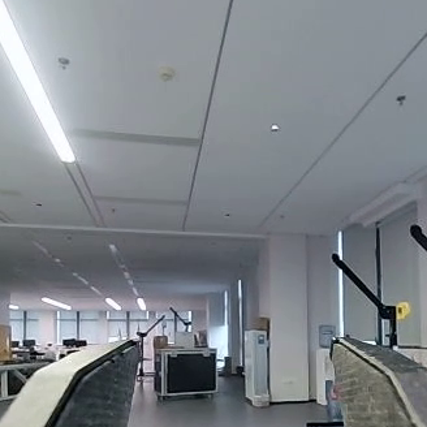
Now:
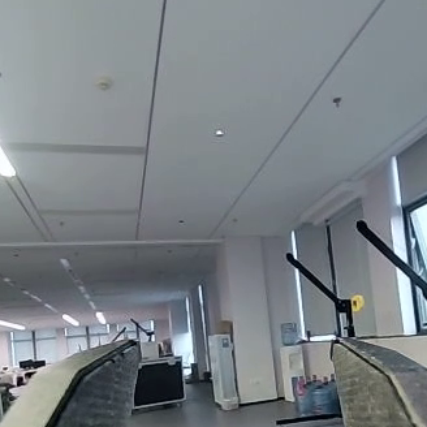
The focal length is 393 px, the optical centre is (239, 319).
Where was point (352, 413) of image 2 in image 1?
on the gripper
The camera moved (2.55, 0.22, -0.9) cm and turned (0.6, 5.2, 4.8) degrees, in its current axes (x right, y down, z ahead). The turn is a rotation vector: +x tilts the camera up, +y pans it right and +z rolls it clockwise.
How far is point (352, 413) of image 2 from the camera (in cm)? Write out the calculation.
Same point in image 1: it moves with the camera, so can't triangulate
Depth ~ 9.0 cm
